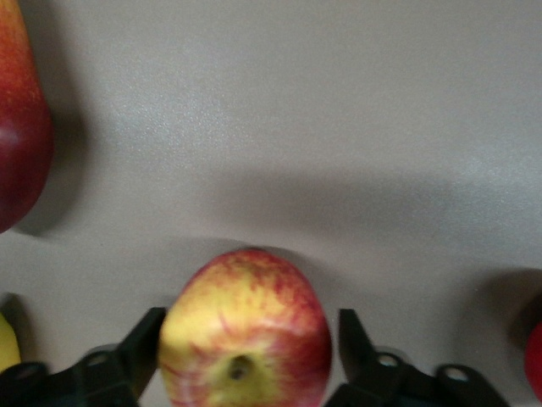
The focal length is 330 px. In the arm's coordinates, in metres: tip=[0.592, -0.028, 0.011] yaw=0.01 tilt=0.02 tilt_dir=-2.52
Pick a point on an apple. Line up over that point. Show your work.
Apple: at (246, 340)
Where the gripper would land: (253, 331)
Error right in the picture ≈ 0.001 m
Error up in the picture ≈ 0.020 m, ignoring height (the point only appears below the landing spot because of the viewpoint)
Picture right, in the arm's axes = (cos(yaw), sin(yaw)) = (cos(0.01), sin(0.01)) = (1.000, 0.010)
Picture up, in the arm's axes = (-sin(yaw), cos(yaw)) = (-0.010, 1.000)
Move = error right × picture right + error up × picture up = 0.001 × (1.000, 0.010) + 0.020 × (-0.010, 1.000) = (0.001, 0.020) m
Target = tip + move = (0.592, -0.028) + (0.001, 0.020) = (0.593, -0.008) m
Length of the move = √(0.001² + 0.020²) = 0.02002 m
Lined up already (within 0.02 m)? 0.02002 ≥ 0.02, so no
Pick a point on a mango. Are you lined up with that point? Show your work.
Mango: at (17, 127)
Where the gripper would land: (253, 331)
Error right in the picture ≈ -0.092 m
Error up in the picture ≈ 0.098 m
Picture right, in the arm's axes = (cos(yaw), sin(yaw)) = (cos(0.01), sin(0.01)) = (1.000, 0.010)
Picture up, in the arm's axes = (-sin(yaw), cos(yaw)) = (-0.010, 1.000)
Move = error right × picture right + error up × picture up = -0.092 × (1.000, 0.010) + 0.098 × (-0.010, 1.000) = (-0.093, 0.097) m
Target = tip + move = (0.592, -0.028) + (-0.093, 0.097) = (0.499, 0.069) m
Length of the move = √((-0.093)² + 0.097²) = 0.134 m
Lined up (within 0.02 m)? 0.134 ≥ 0.02, so no
